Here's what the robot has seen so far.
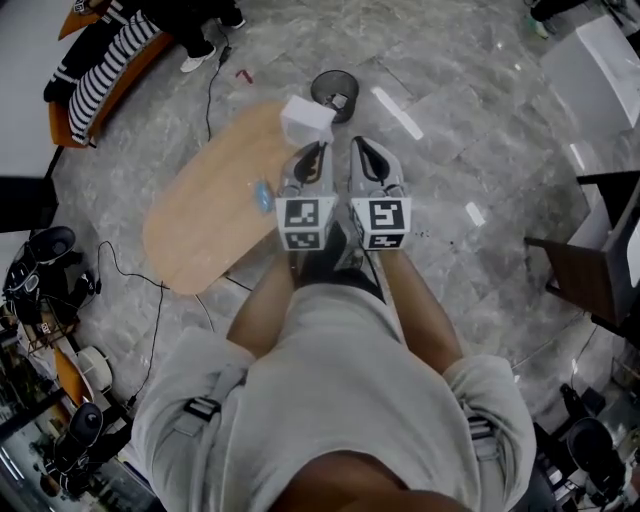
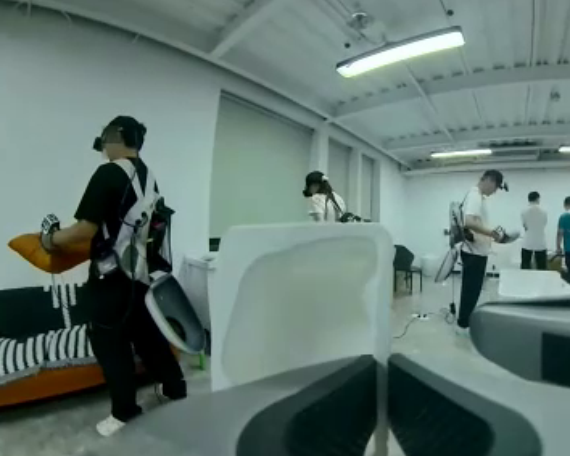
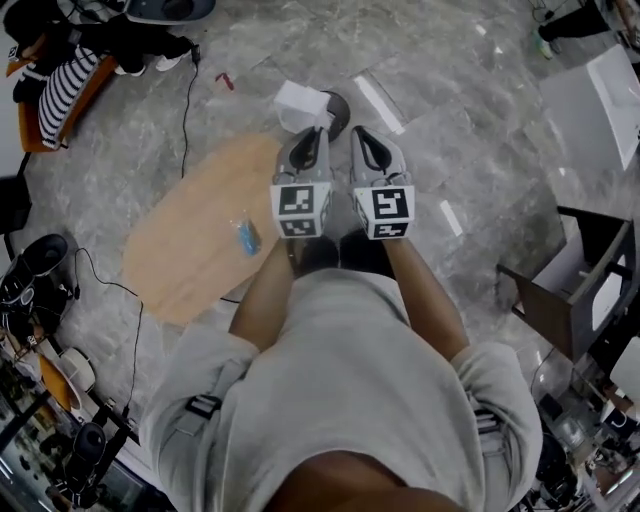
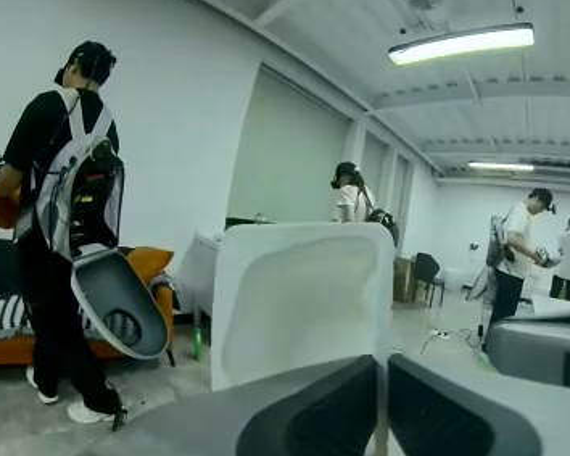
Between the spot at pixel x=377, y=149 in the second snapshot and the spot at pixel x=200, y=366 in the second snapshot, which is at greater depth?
The spot at pixel x=377, y=149 in the second snapshot
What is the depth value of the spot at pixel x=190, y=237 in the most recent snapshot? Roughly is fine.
7 ft
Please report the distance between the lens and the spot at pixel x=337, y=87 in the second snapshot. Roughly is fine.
9 ft
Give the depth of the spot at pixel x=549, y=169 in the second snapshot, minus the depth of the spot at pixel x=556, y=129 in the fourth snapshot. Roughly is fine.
3 ft
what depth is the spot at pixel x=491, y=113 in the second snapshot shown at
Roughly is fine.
8 ft
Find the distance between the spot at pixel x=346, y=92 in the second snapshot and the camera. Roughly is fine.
9 ft
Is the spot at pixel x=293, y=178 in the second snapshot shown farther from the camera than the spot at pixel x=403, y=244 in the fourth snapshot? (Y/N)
N
